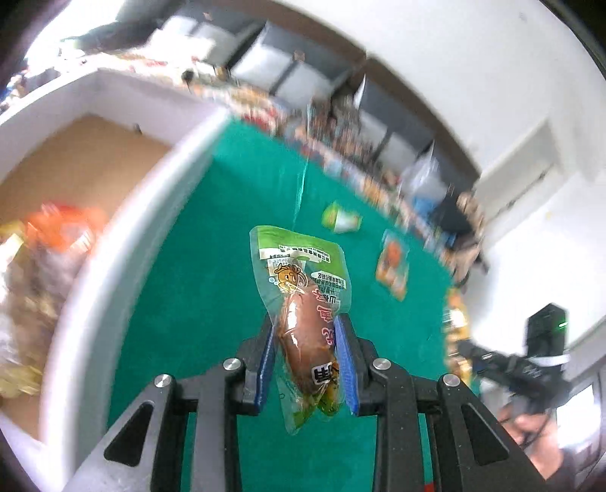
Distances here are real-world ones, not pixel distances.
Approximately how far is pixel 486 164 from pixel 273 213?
2014mm

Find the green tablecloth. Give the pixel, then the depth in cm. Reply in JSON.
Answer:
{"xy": [212, 265], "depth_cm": 24.6}

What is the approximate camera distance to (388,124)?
1.126 metres

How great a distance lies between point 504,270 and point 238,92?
8.774 feet

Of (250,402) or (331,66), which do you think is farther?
(331,66)

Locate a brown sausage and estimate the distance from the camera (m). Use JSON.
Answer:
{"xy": [303, 318], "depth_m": 0.114}

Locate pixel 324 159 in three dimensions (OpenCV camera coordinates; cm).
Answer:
(7.4, -39.7, 85.3)

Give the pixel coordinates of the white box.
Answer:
[125, 242]

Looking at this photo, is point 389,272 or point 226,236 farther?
point 389,272

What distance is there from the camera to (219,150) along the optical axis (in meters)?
0.369

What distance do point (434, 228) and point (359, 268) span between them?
107.5 centimetres

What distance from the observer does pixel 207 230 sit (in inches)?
10.47

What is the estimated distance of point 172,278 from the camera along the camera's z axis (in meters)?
0.208

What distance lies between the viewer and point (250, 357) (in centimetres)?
8.4

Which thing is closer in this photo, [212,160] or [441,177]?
[212,160]

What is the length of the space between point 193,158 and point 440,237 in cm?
134.9

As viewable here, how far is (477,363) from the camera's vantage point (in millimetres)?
199

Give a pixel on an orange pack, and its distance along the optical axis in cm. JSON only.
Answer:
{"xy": [394, 265], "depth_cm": 48.6}

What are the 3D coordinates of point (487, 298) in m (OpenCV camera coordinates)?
(1.850, 0.390, 1.811)

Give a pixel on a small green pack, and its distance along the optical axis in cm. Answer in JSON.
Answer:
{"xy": [341, 220], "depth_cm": 44.5}

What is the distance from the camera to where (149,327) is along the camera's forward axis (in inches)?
6.66

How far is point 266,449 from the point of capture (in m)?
0.162
